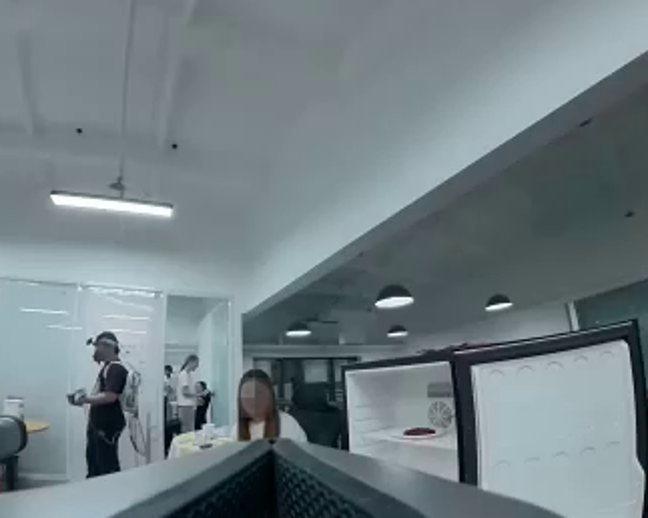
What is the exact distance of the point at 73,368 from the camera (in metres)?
2.712

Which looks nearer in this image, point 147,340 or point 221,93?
point 221,93

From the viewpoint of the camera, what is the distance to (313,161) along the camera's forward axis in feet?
9.655

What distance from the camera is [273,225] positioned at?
3.582 m

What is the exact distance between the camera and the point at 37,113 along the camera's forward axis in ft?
7.049

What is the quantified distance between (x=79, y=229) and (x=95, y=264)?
0.530 m

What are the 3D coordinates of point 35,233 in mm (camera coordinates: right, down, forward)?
(-3643, -435, 2866)

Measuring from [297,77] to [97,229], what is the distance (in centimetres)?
307.4

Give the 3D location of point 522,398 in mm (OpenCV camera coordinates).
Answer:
(377, 245, 488)

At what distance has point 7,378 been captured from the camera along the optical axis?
2.209 meters

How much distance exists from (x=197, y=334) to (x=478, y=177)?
426.8 centimetres

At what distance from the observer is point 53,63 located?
1811 mm

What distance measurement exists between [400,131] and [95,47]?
253.0 centimetres

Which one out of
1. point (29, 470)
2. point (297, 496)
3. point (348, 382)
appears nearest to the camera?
point (297, 496)

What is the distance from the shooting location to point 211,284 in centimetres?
394.1

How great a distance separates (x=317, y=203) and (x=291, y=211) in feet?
1.704

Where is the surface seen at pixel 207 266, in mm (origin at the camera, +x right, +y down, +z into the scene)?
(-1603, 77, 3991)

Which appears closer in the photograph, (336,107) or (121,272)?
(336,107)

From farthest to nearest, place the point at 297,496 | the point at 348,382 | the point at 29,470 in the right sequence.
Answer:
the point at 29,470, the point at 348,382, the point at 297,496

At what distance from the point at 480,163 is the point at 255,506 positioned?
5.750 ft

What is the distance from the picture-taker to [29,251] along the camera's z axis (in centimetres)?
276.7

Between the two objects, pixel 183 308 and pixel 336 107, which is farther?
pixel 183 308

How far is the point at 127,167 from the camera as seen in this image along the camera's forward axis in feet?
9.906
